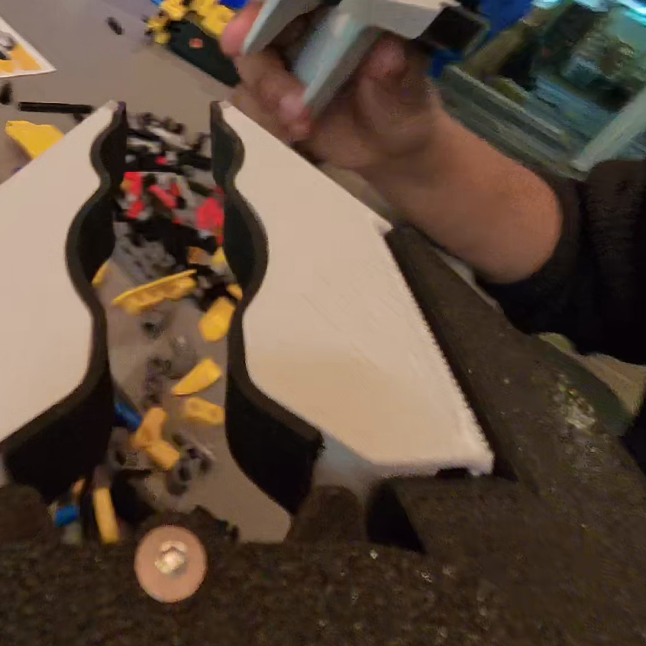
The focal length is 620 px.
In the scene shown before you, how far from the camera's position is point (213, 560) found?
0.058 metres

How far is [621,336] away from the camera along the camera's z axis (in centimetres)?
45.9

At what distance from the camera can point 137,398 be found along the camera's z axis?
22.6cm

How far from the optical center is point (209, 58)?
42.2cm

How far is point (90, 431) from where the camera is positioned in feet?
0.240

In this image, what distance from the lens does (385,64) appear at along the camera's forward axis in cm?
25.1

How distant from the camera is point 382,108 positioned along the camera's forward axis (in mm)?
299

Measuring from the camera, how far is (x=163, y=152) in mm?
325
